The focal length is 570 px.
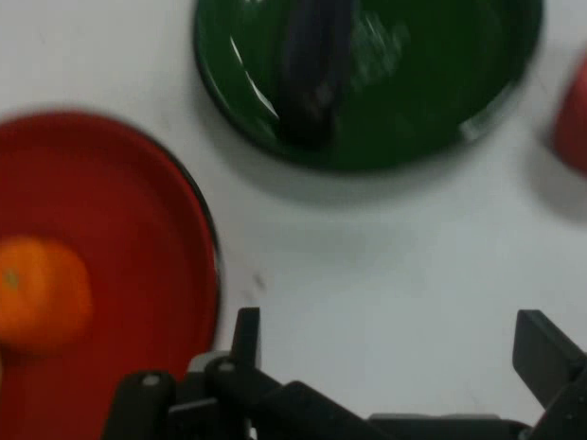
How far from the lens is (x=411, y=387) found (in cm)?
32.5

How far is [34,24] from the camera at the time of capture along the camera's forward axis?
0.43m

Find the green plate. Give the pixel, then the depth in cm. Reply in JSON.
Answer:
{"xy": [459, 100], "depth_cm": 36.6}

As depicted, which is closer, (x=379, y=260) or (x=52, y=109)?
(x=379, y=260)

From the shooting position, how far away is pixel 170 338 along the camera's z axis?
34.8cm

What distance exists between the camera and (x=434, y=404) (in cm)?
32.1

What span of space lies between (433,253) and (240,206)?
0.12 meters

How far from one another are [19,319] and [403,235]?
22.6 centimetres

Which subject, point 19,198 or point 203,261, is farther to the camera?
point 19,198

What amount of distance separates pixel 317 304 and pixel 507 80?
17.5 centimetres

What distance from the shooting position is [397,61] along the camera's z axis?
38.2cm

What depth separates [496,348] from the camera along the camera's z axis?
12.81 inches

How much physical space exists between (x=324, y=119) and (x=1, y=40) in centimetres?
26.4

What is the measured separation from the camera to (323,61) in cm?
35.3

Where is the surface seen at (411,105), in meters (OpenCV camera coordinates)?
(0.076, -0.074, 0.371)

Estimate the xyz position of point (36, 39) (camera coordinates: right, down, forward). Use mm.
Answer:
(-191, -134, 428)

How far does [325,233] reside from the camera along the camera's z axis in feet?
1.17
